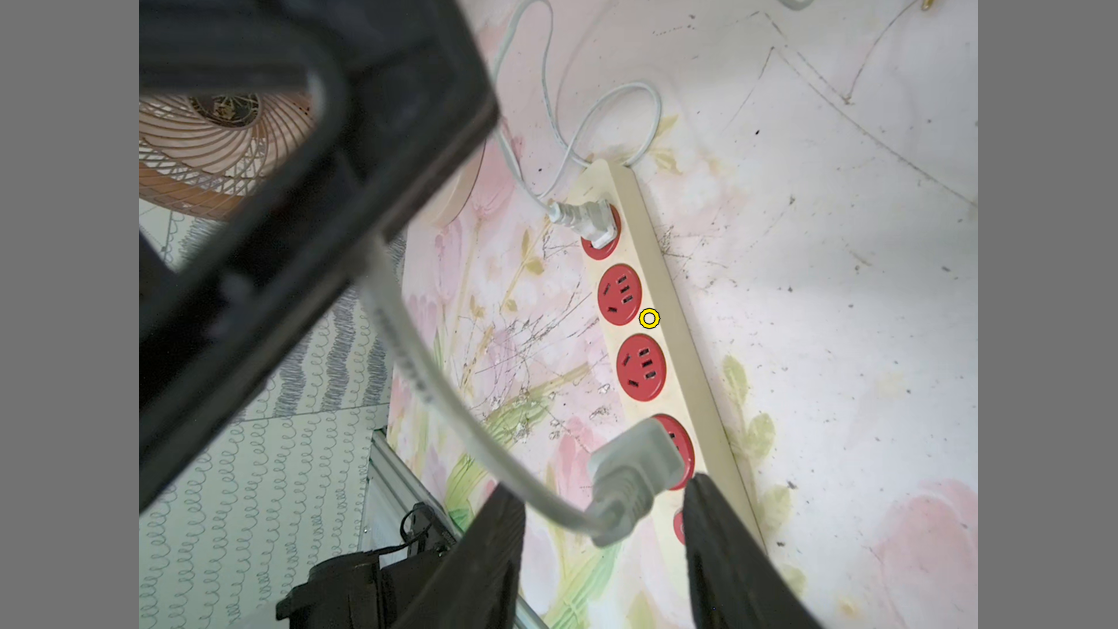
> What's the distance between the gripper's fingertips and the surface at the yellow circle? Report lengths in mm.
145
